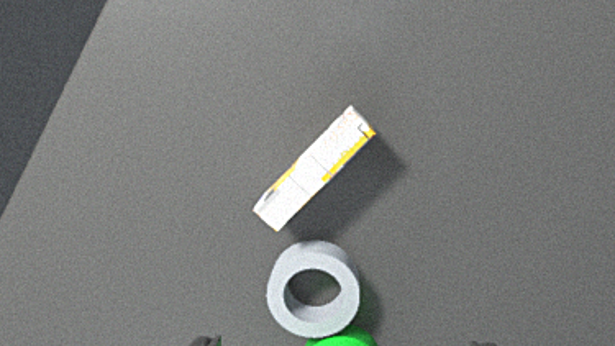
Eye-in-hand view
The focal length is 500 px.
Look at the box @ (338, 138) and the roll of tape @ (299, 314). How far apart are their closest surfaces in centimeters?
1.7 cm.

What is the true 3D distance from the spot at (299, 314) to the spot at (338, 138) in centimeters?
10.2 cm.

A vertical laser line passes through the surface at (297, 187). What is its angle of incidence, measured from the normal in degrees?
0 deg.

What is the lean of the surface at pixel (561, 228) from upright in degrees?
90 deg.

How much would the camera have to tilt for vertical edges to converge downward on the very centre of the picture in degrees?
13 deg.

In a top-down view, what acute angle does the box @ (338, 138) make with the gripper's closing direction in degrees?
48 deg.

